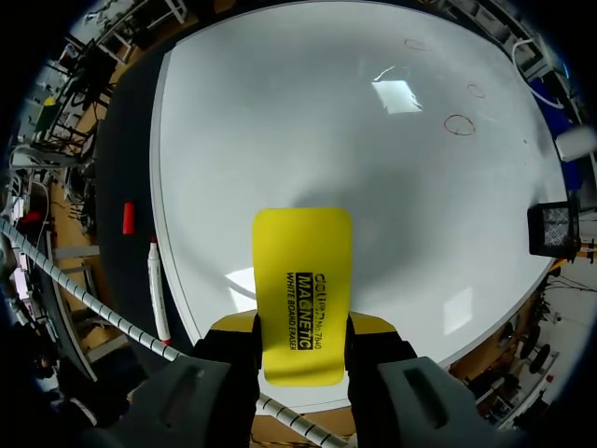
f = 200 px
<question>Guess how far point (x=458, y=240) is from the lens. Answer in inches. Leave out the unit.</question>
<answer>6.0</answer>
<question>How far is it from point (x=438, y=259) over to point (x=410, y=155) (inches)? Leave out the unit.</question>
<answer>4.0</answer>
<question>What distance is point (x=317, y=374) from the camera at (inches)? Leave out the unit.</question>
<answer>3.3</answer>
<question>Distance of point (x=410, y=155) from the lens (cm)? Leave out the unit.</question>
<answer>15.4</answer>
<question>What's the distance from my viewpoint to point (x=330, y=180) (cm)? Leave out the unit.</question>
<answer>15.8</answer>
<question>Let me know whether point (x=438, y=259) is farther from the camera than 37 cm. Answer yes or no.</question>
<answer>no</answer>
